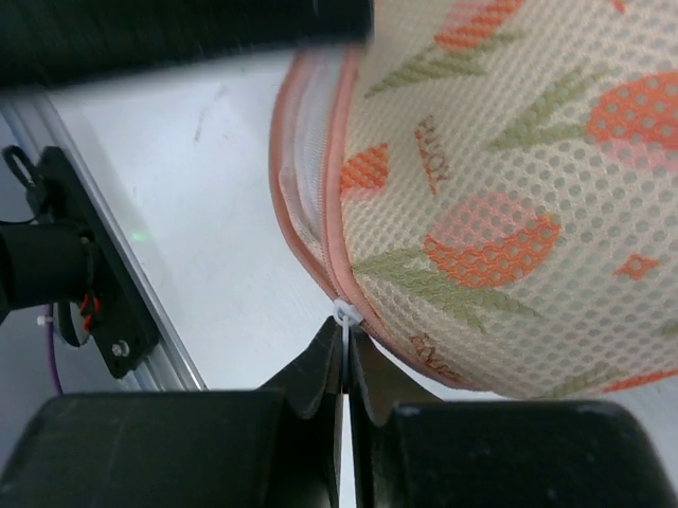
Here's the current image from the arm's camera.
How far away from the viewer does the point at x=148, y=141 sit? A rough figure will do.
Answer: Around 297mm
Looking at this photo, what's the depth of the point at x=349, y=236? A rough figure will do.
Answer: Around 122mm
From the point at x=349, y=236, how far is the point at x=652, y=283? A rough figure will do.
Answer: Around 73mm
How far from the camera would you say the point at x=317, y=41 is? A rough figure will do.
Answer: Around 75mm
how far apart the point at x=79, y=161 and the point at x=317, y=41
A rough figure will do.
Answer: Around 350mm
Give the depth of the point at x=652, y=283 relative to the camera. A rough figure will do.
Answer: Around 85mm
